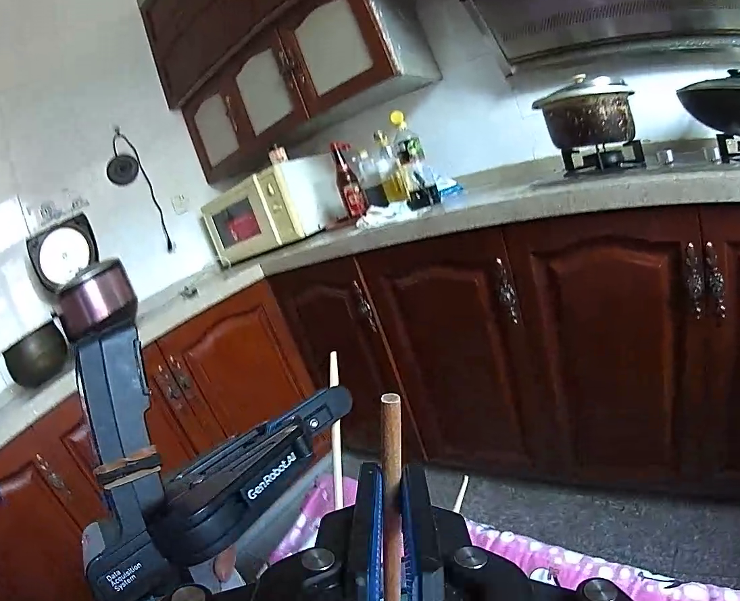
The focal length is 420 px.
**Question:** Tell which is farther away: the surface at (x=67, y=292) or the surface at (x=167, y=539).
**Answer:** surface at (x=67, y=292)

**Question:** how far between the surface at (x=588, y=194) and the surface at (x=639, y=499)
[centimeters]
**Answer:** 77.9

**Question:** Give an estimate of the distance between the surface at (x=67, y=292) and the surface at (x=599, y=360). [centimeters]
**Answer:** 134.2

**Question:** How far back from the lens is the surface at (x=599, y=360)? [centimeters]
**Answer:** 78.1

